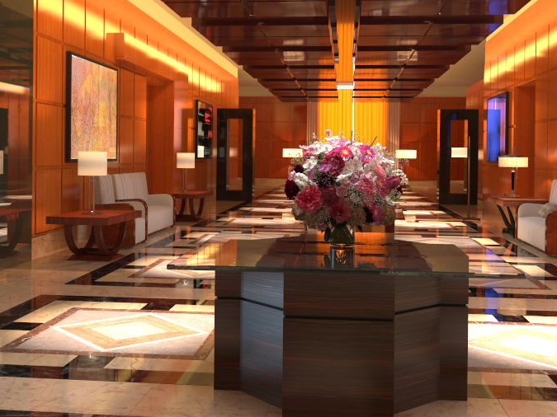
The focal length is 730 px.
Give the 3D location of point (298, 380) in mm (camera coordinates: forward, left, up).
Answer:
(3503, -92, -806)

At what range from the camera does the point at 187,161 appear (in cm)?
1335

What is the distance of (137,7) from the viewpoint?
41.4 feet

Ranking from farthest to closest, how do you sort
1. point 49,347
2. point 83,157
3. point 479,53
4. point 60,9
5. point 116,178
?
point 479,53, point 116,178, point 60,9, point 83,157, point 49,347

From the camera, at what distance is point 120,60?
1151 cm

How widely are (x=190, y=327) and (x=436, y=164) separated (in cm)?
2636

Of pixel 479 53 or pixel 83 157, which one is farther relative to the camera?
pixel 479 53

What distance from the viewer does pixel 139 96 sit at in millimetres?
12841

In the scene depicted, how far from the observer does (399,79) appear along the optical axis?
19.7 meters

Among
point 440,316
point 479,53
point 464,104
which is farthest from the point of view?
point 464,104

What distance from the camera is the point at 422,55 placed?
1456 centimetres

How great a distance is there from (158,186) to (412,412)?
11.8m

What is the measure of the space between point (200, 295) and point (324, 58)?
9658 mm

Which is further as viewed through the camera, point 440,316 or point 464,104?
point 464,104

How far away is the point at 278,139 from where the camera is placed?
31.1 m

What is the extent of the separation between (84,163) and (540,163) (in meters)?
7.73

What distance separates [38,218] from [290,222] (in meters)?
5.84

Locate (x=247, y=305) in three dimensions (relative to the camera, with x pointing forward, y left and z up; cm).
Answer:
(386, 16, -50)

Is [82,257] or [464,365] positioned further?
[82,257]

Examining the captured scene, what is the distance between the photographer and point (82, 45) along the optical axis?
32.7 ft

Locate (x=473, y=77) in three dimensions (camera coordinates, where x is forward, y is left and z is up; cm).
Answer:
(2687, -720, 484)

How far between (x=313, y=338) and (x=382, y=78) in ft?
55.6

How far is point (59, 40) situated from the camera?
921 centimetres
